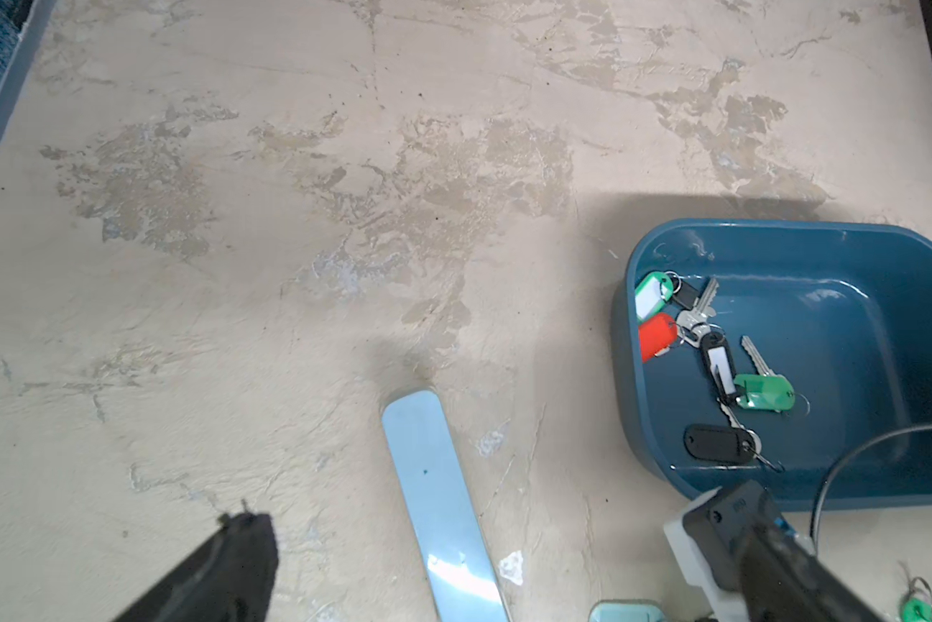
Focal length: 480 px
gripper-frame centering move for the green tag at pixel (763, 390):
right: 184 mm / down: 143 mm
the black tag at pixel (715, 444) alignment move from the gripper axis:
right: 143 mm / down: 164 mm
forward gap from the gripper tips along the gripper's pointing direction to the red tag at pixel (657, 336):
226 mm
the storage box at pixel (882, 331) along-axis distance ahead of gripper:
251 mm
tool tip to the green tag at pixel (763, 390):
312 mm
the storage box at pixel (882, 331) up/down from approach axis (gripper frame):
down: 126 mm
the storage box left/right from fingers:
right: 293 mm
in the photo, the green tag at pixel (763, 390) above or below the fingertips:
above
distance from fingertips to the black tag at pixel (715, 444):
283 mm
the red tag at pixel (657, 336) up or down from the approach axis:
down
